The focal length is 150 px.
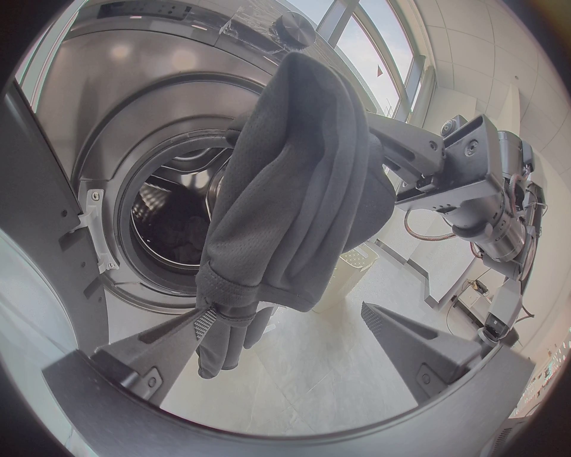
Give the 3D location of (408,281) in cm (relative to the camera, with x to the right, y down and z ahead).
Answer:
(151.6, 65.9, 152.1)

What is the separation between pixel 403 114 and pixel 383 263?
1925 millimetres

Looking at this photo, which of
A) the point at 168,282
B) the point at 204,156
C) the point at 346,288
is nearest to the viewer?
the point at 168,282

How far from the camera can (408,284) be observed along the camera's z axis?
1451 mm

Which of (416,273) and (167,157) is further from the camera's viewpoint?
(416,273)

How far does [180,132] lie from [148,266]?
0.222 metres

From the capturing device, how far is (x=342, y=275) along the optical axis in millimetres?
608

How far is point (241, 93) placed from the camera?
14.8 centimetres

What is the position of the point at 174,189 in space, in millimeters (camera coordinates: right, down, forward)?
(-329, -114, 390)

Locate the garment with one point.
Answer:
[291,179]

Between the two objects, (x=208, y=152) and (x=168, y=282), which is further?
(x=208, y=152)

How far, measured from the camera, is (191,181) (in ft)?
1.352

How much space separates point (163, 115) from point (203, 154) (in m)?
0.310

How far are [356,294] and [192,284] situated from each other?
1.051 meters

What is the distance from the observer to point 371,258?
834 mm

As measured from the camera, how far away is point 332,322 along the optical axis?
0.712m

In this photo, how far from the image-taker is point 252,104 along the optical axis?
0.541ft

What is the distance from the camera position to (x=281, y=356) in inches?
19.02
